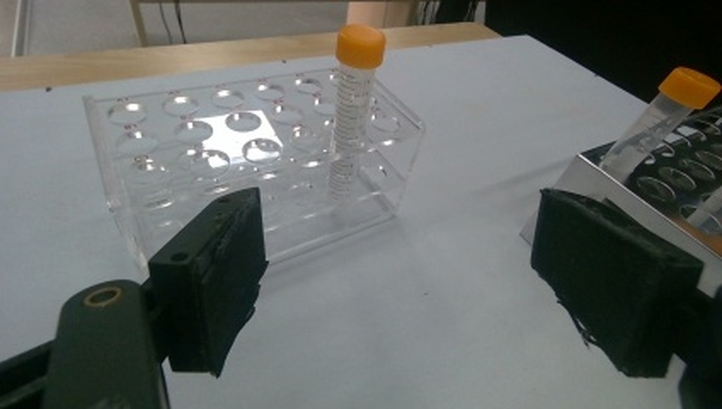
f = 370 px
What's the orange cap located at [361, 40]'s width? Report lengths in centimetres.
=> 1.9 cm
